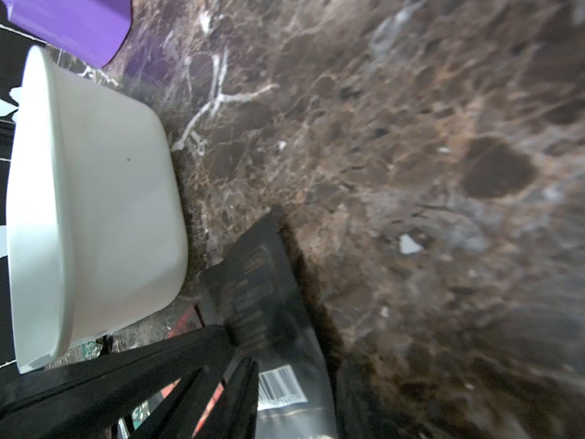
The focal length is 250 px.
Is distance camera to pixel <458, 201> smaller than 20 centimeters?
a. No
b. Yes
b
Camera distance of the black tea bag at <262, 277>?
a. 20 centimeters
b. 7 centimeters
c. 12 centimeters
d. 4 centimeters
c
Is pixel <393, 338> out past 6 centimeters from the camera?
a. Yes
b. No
a
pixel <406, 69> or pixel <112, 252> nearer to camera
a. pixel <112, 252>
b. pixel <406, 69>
b
